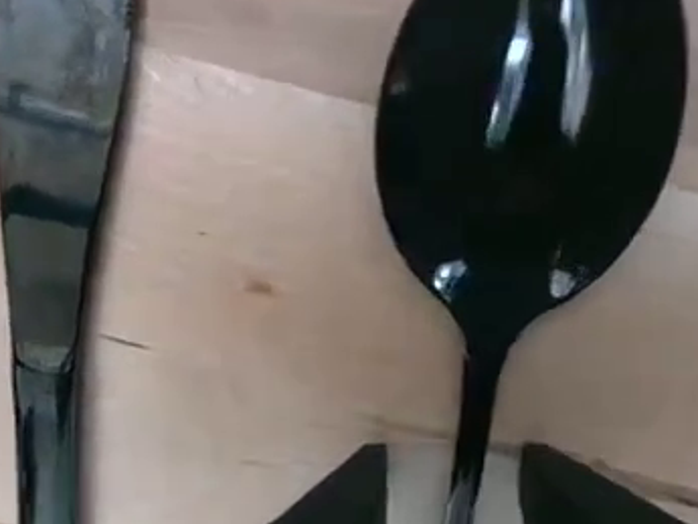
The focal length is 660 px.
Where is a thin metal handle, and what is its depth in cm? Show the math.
Pixel: (43, 389)
Edge pixels: (18, 485), (77, 483)
Apparent size = √((77 - 18)² + (485 - 483)²) = 59 px
Real size ≈ 1.1 cm
Depth = focal length × real size / apparent size = 660 × 1.1 / 59 = 12.3 cm
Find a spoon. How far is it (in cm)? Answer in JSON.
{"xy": [537, 69], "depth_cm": 8.9}
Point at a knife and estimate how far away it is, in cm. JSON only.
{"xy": [55, 25], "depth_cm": 9.6}
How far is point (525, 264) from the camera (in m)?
0.098
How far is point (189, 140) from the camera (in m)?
0.100
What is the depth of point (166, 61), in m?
0.097
